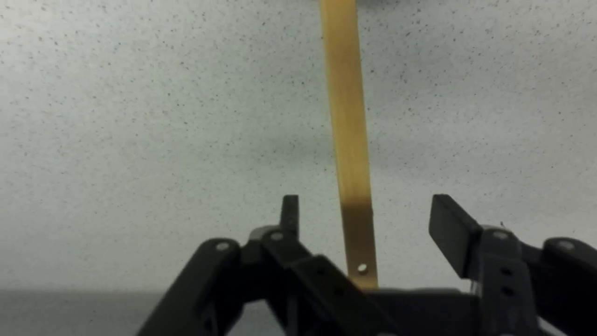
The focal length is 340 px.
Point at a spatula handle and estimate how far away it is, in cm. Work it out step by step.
Location: (349, 116)
Endpoints: (334, 145), (367, 142)
Apparent span = sqrt((367 - 334)**2 + (145 - 142)**2) = 33 px
True span ~ 1.4 cm
Distance from the camera = focal length * true span / apparent span = 340 * 1.4 / 33 = 14.4 cm
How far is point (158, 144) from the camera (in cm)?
30.4
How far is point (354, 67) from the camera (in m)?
0.133
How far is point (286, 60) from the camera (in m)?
0.262
